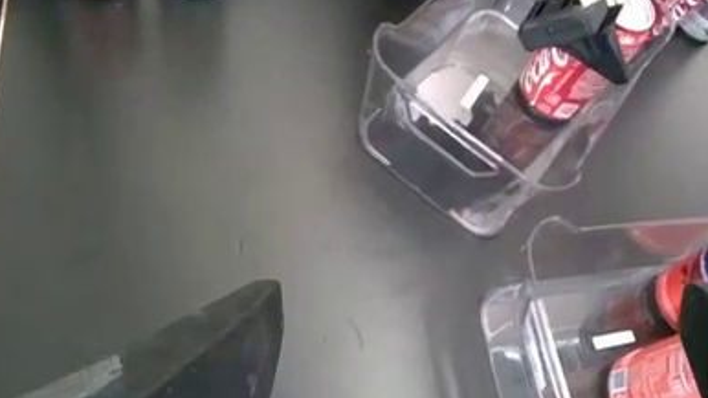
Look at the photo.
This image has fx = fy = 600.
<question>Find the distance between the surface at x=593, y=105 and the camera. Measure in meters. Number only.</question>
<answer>0.519</answer>
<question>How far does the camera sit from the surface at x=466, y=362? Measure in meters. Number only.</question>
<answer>0.421</answer>
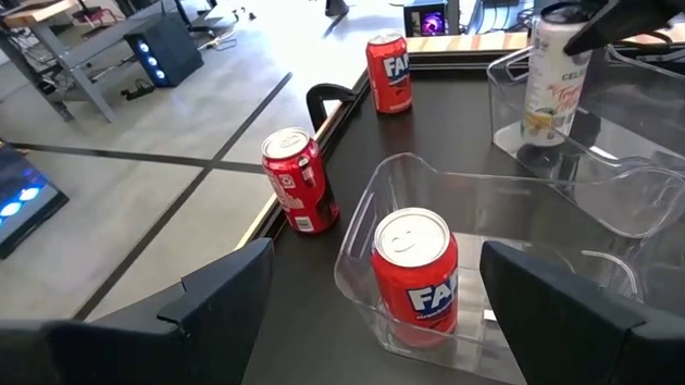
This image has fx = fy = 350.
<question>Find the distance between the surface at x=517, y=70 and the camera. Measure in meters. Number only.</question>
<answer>0.472</answer>
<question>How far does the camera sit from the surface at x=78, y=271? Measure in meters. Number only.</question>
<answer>1.665</answer>
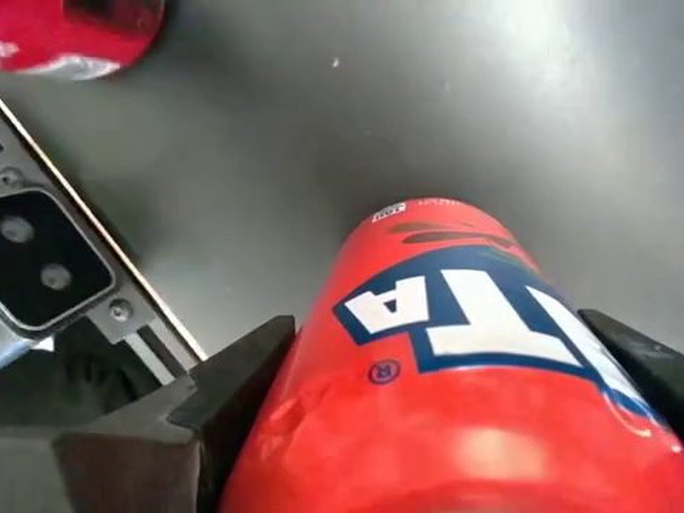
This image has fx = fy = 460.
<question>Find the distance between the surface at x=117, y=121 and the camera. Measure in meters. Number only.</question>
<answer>0.168</answer>
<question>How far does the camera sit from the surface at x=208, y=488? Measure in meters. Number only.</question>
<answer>0.066</answer>
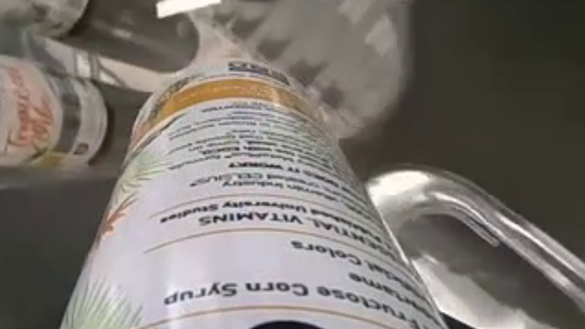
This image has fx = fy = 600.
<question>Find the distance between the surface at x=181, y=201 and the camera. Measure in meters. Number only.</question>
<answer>0.081</answer>
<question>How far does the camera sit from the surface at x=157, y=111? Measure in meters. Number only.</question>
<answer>0.129</answer>
